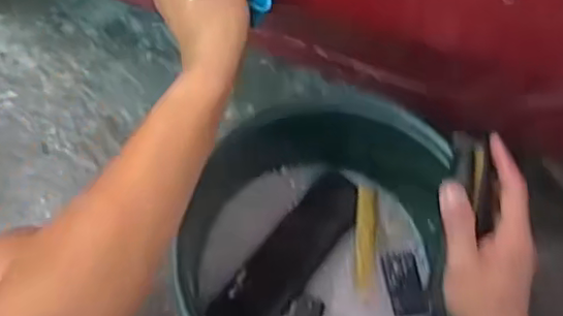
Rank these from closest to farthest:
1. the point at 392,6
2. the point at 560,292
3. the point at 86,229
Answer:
the point at 86,229 < the point at 392,6 < the point at 560,292

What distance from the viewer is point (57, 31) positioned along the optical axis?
1.04 metres

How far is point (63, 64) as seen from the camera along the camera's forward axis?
1.02 metres

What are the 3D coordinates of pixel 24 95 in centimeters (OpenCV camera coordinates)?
(-39.3, -9.5, 98.5)

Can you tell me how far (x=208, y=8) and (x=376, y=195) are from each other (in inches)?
14.67

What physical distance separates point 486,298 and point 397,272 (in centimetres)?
24.4

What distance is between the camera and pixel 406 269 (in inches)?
30.35

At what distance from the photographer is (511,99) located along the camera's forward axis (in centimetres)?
66.4

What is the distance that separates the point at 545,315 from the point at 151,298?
0.61m

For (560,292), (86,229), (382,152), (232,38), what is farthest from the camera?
(560,292)

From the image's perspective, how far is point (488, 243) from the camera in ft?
1.80

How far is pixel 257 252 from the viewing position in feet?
2.54

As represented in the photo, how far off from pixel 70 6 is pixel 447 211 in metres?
0.77

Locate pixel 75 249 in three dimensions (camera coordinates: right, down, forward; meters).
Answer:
(-0.130, 0.058, 0.411)

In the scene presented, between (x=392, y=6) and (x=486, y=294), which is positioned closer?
(x=486, y=294)

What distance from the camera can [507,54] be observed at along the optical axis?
1.975 ft

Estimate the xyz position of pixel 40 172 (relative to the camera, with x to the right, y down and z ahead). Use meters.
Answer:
(-0.356, 0.022, 0.958)

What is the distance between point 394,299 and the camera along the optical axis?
759 millimetres

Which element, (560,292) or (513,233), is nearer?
(513,233)

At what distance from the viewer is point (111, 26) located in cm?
104.7

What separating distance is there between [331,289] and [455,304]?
0.24 metres

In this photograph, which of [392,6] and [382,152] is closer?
[392,6]
